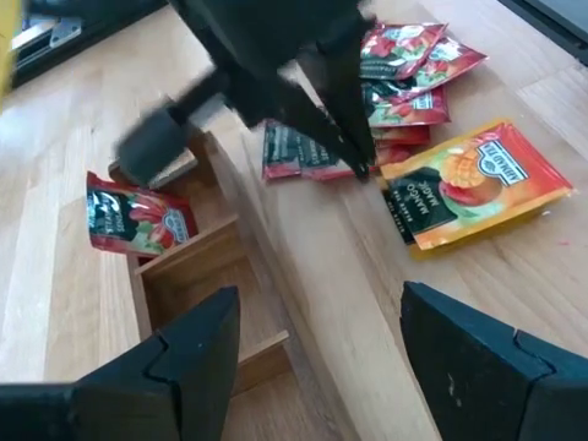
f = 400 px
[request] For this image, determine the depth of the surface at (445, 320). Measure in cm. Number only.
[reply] 8
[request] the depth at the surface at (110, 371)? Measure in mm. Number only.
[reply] 60
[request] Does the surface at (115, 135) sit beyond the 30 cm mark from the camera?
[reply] yes
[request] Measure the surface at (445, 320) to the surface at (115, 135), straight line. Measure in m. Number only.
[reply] 0.39
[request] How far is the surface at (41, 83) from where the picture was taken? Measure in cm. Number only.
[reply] 51
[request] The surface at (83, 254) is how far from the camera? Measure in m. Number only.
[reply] 0.32
